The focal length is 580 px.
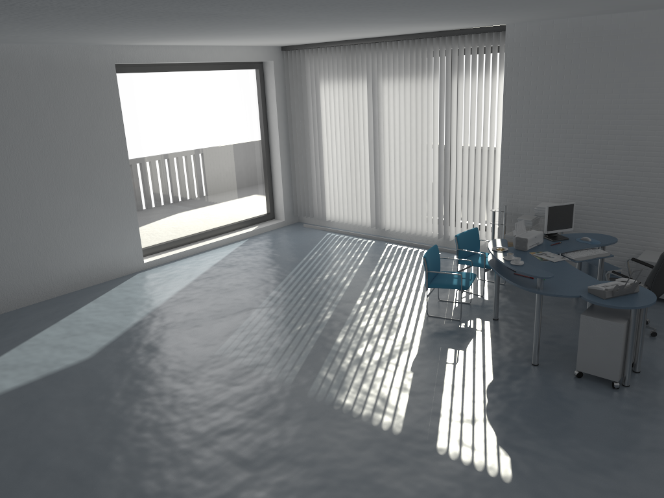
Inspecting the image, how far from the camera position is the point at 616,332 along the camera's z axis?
479cm

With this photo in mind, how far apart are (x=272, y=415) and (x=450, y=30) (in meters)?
5.85

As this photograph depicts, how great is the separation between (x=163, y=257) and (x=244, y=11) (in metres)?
5.05

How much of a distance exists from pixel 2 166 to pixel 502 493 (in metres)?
6.56

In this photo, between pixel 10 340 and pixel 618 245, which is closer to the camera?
pixel 10 340

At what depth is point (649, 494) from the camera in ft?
12.1

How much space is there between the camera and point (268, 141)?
34.5ft

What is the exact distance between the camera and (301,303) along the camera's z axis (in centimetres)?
710

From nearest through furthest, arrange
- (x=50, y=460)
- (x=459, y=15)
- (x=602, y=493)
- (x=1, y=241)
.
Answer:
(x=602, y=493), (x=50, y=460), (x=459, y=15), (x=1, y=241)

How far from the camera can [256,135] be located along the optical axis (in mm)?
10391

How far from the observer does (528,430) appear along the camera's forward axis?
173 inches

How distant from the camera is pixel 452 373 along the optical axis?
529 cm

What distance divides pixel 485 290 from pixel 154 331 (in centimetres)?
403

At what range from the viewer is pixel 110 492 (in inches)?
156

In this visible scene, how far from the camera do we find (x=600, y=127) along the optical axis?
6.99 metres

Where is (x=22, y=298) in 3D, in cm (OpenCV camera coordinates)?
(-397, 64, 738)

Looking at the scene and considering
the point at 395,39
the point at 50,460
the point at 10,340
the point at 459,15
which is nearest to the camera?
the point at 50,460

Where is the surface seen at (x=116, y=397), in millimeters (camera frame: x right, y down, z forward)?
(-1933, 1328, 5156)

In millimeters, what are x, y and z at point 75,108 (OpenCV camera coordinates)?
(-3355, -1836, 7522)

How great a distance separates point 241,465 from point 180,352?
2.07m

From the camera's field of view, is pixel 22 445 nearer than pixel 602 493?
No

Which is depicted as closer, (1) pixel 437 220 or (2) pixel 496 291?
(2) pixel 496 291

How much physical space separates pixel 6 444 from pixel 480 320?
467 centimetres
